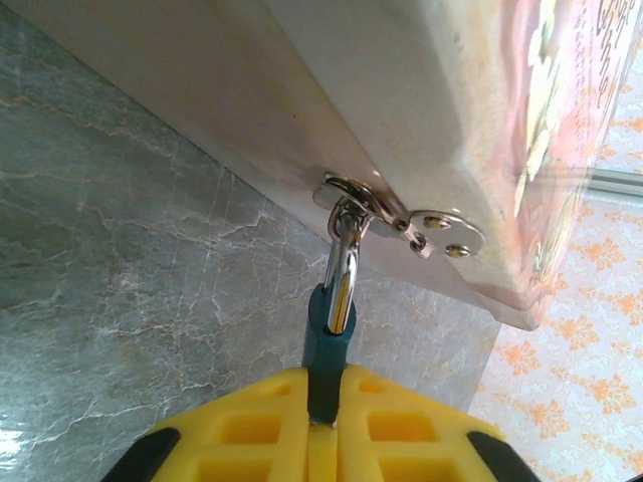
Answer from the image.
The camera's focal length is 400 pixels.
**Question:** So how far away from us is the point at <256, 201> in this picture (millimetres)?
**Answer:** 138 millimetres from the camera.

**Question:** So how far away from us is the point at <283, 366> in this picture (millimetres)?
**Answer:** 178 millimetres from the camera.

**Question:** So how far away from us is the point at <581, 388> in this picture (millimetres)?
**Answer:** 592 millimetres from the camera.

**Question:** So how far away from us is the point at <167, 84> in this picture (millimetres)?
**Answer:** 80 millimetres from the camera.

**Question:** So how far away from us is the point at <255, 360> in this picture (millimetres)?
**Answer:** 162 millimetres from the camera.

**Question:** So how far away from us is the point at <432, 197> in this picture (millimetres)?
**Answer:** 67 millimetres from the camera.

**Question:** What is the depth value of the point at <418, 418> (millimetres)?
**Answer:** Depth: 71 millimetres.

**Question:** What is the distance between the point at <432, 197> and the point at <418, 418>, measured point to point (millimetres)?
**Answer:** About 40 millimetres apart.

